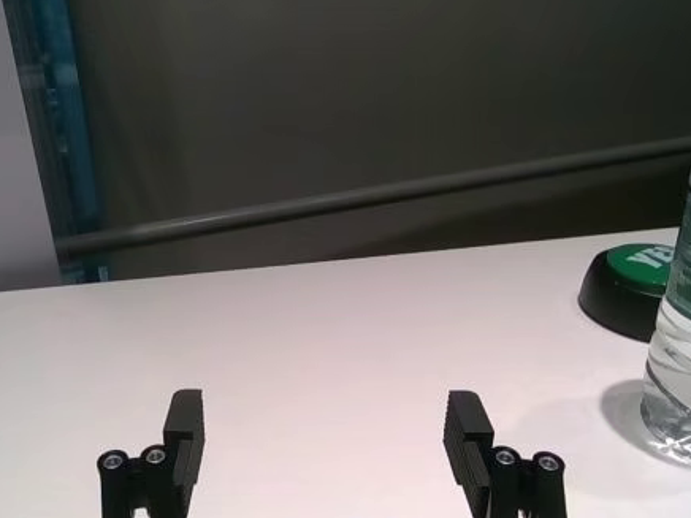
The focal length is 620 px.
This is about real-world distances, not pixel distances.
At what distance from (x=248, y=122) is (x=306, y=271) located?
0.47 m

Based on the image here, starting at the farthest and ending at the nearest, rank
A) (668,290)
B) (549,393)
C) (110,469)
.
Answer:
1. (549,393)
2. (668,290)
3. (110,469)

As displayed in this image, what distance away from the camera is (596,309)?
1.354 feet

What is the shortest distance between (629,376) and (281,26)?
0.67 meters

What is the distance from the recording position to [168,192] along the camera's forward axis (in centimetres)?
89.1

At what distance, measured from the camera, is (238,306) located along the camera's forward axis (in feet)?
1.43

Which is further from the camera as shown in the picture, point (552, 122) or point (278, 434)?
point (552, 122)

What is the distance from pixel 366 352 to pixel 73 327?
7.97 inches

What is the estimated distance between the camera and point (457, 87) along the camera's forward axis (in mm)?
969

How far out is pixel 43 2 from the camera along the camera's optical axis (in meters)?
0.75

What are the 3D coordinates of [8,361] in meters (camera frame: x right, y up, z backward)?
(-0.213, -0.065, -0.376)

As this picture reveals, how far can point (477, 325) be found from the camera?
1.334ft

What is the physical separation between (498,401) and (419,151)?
2.302 feet

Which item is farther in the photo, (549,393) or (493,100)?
(493,100)

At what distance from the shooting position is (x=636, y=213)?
109.1cm

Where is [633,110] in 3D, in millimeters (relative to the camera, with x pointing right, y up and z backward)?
(486, 253, -1092)

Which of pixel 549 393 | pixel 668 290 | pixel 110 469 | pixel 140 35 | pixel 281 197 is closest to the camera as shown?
pixel 110 469

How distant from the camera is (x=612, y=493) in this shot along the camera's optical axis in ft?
0.92

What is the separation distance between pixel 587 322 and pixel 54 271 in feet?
1.36

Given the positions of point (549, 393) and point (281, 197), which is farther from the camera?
point (281, 197)

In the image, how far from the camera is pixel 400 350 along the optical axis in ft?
1.26

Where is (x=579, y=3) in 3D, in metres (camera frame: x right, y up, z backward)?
(0.355, 0.391, -0.972)

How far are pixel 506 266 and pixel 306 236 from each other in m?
0.47
